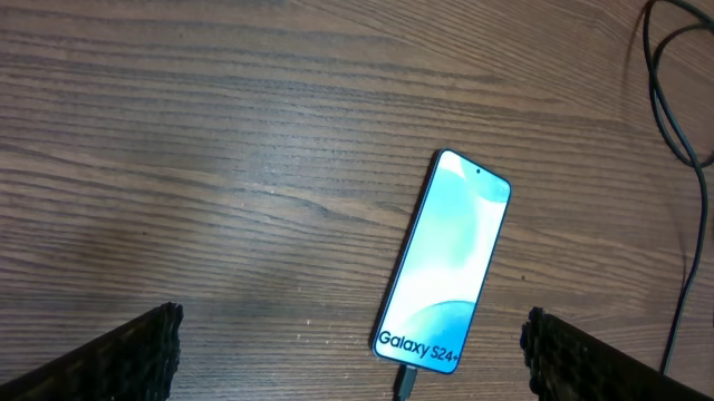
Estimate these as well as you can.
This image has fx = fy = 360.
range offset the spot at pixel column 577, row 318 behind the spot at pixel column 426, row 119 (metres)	0.062
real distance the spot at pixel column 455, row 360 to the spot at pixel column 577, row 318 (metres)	0.147
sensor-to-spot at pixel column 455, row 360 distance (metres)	0.270
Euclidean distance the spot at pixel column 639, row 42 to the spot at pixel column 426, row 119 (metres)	0.285
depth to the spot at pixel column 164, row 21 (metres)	0.206
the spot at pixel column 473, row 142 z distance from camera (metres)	0.290
